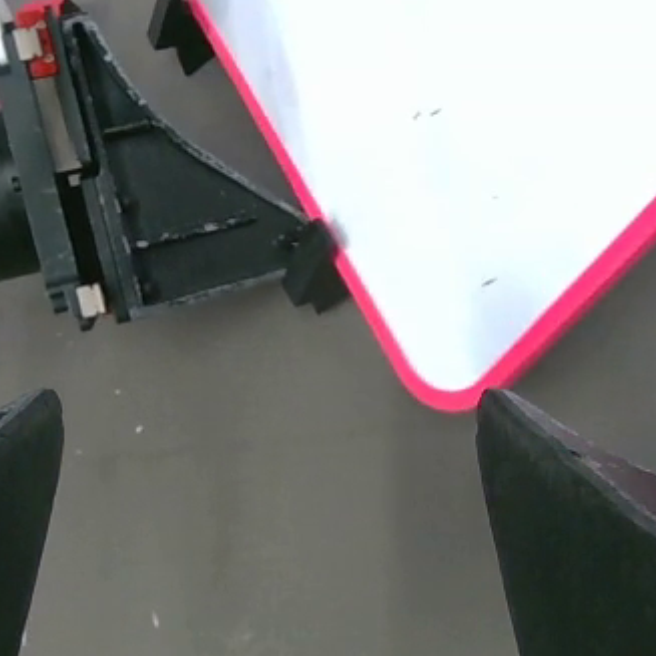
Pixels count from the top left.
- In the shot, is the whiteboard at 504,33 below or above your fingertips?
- The whiteboard at 504,33 appears above the fingertips in the shot.
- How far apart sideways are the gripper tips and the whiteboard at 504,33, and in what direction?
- That's 6.4 cm to the right.
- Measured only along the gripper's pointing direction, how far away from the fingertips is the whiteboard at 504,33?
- Around 11.6 cm to go.
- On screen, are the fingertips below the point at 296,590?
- No.
